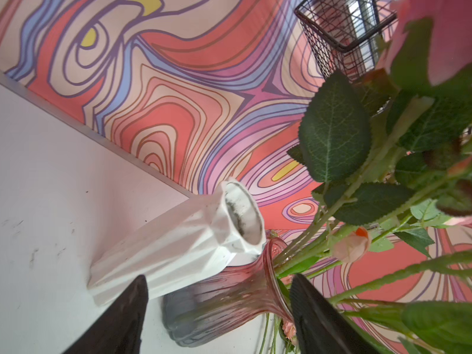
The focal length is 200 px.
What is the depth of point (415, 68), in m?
0.086
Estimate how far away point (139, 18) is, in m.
0.294
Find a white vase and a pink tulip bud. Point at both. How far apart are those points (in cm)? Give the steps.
White vase: at (183, 247), depth ≈ 18.2 cm
Pink tulip bud: at (350, 248), depth ≈ 19.3 cm
Difference across the image ≈ 16.1 cm
Depth difference = 19.3 - 18.2 = 1.1 cm
Total distance = √(difference across the image² + depth difference²) = √(16.1² + 1.1²) = 16.1 cm
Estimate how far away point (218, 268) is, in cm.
19.1
